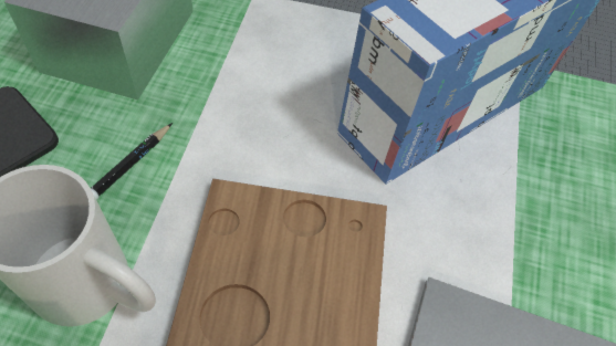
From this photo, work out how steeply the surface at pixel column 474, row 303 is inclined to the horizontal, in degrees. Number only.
0
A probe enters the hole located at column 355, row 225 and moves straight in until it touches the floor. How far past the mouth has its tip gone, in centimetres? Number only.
0.3
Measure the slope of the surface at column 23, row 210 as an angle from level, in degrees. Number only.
90
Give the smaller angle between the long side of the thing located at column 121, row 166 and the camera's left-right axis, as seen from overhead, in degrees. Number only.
55
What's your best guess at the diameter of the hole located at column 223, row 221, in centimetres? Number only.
2.1
